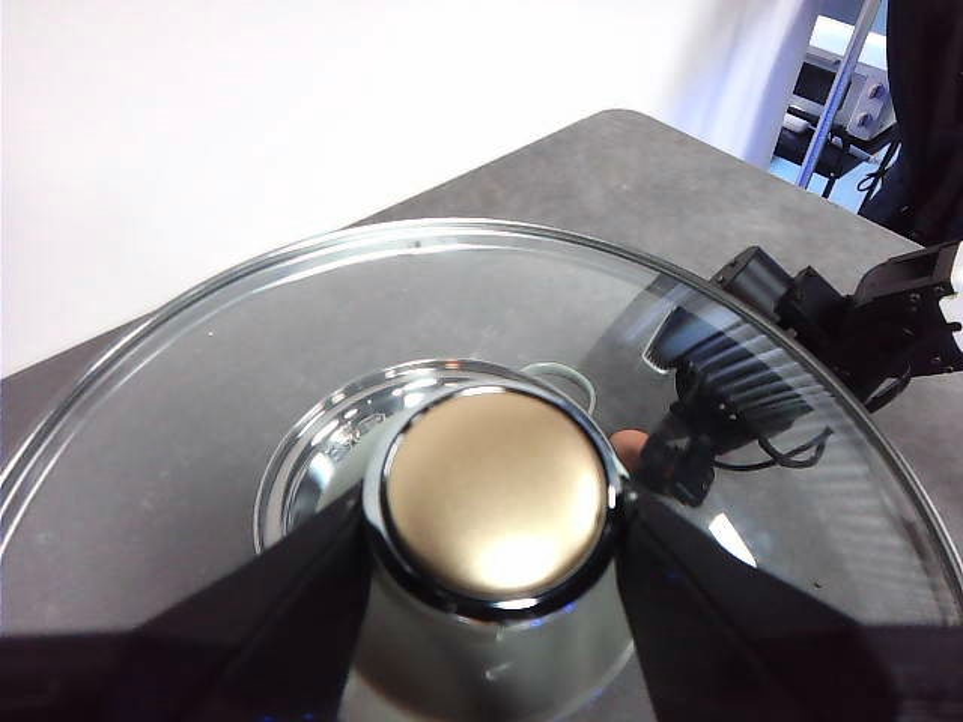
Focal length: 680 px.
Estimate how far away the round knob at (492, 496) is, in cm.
11.3
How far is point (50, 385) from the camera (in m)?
0.68
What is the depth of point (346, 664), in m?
0.11
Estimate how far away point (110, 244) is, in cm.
68.7
